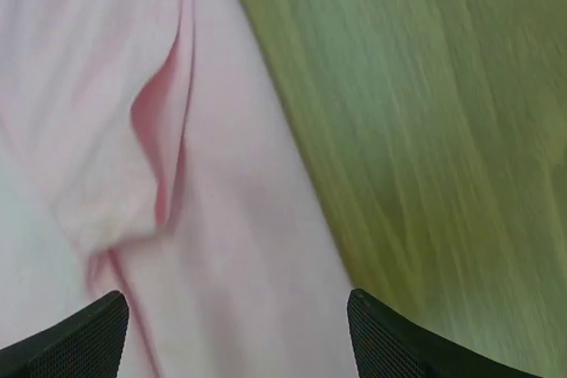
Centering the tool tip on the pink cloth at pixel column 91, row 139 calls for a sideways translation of 7.5 cm left.
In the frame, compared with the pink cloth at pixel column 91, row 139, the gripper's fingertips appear lower.
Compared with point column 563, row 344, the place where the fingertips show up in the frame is higher.
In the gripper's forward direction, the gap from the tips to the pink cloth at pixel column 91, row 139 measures 10.5 cm.
